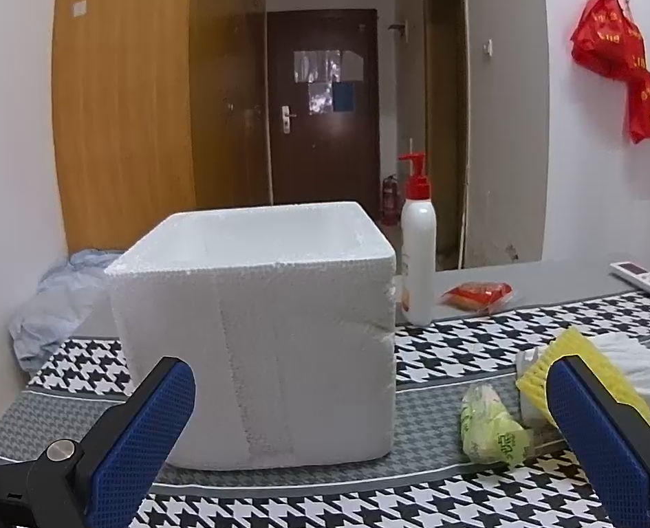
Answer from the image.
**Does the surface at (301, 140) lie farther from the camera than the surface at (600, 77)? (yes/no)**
Yes

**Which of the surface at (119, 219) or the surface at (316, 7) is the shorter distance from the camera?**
surface at (119, 219)

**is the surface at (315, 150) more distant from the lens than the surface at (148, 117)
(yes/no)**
Yes

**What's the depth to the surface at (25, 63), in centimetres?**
108

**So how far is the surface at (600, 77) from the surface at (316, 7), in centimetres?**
300

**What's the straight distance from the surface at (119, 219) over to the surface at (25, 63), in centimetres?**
70

